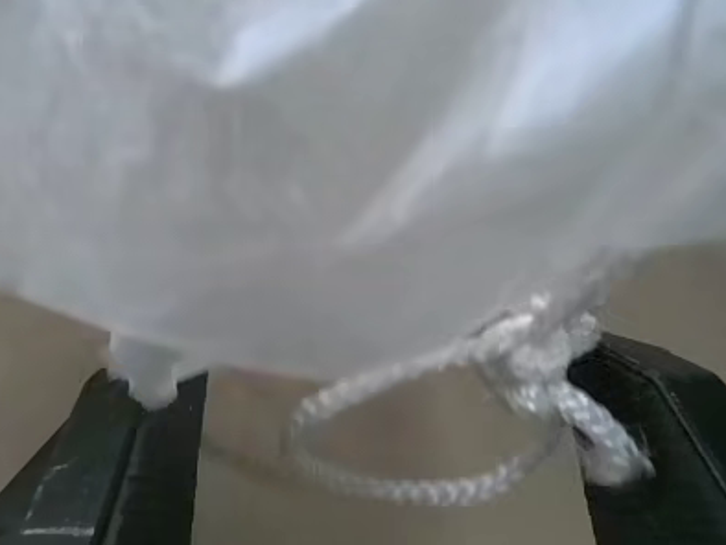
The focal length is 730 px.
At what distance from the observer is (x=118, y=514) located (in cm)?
6.2

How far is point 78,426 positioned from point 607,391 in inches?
2.25

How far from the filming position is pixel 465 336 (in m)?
0.082

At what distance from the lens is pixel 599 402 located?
8.4cm

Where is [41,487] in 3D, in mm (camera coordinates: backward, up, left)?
(-63, -20, 29)

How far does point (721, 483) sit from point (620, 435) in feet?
0.038

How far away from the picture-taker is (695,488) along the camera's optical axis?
0.069 m

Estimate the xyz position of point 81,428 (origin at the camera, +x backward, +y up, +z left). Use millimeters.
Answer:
(-69, -15, 28)

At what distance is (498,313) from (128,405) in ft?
0.126

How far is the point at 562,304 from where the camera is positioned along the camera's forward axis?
7.7 cm

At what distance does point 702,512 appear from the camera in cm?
6.8

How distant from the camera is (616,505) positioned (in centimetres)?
7.9

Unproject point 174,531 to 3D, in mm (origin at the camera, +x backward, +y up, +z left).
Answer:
(-73, -27, 20)

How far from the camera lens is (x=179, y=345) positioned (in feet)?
0.246

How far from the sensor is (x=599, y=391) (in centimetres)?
8.5
